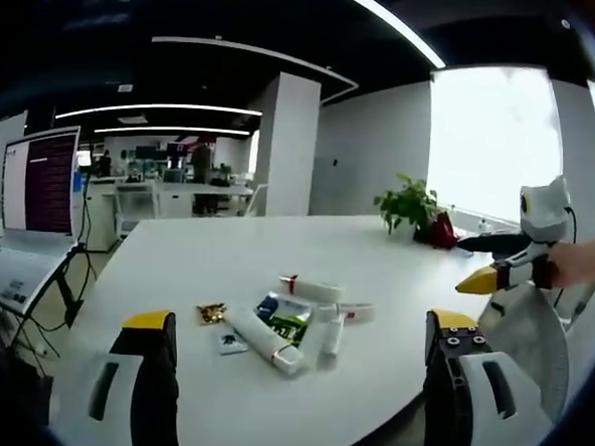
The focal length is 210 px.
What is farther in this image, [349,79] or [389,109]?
[349,79]

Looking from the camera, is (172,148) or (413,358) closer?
(413,358)

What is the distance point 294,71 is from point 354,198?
90.79 inches

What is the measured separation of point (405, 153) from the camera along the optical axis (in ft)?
8.238

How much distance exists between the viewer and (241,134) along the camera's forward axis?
5.625 meters

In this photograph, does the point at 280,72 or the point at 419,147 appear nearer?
the point at 419,147

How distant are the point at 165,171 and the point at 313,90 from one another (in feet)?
10.202

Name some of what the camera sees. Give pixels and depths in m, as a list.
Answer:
- gold packet (212, 311): 0.387 m
- white table (226, 248): 0.734 m
- small flat sachet (229, 343): 0.312 m
- slim tube (334, 338): 0.317 m
- small tube (355, 314): 0.404 m
- white bottle (312, 290): 0.480 m

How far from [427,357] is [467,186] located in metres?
2.605

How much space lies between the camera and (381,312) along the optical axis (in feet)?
1.425

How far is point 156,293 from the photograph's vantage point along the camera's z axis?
400 mm

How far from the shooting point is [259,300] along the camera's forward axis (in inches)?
17.93

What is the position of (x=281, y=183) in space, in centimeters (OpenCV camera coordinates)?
(-22.9, -57.9, 307.3)

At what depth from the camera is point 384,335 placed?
0.357 meters

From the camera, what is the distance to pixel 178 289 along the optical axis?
0.437 metres

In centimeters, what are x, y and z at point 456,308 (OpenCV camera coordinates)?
(42.5, 23.5, 41.8)

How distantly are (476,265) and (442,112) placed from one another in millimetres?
2259

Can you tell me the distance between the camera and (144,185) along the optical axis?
152.3 cm
